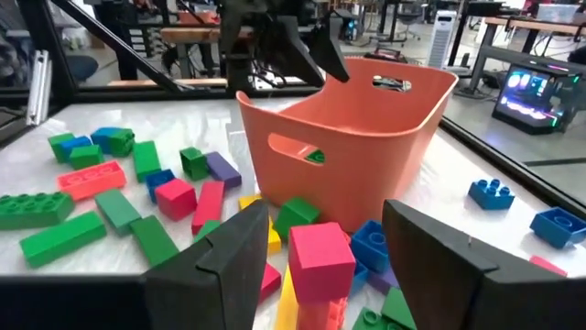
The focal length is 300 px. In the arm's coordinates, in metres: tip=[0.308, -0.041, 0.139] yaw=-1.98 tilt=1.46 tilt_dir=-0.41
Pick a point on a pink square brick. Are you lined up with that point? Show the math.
Pink square brick: pixel (320, 255)
Spot straight below the gripper: below the picture
Error right in the picture ≈ 0.005 m
Error up in the picture ≈ 0.029 m
Picture right, in the arm's axes = (cos(yaw), sin(yaw)) = (cos(-1.98), sin(-1.98)) = (-0.398, -0.917)
Picture up, in the arm's axes = (-sin(yaw), cos(yaw)) = (0.917, -0.398)
Move = error right × picture right + error up × picture up = 0.005 × (-0.398, -0.917) + 0.029 × (0.917, -0.398) = (0.025, -0.016) m
Goal = tip + move = (0.308, -0.041) + (0.025, -0.016) = (0.333, -0.057) m
Length of the move = √(0.025² + (-0.016)²) = 0.030 m
Lined up (within 0.02 m)? 0.030 ≥ 0.02, so no
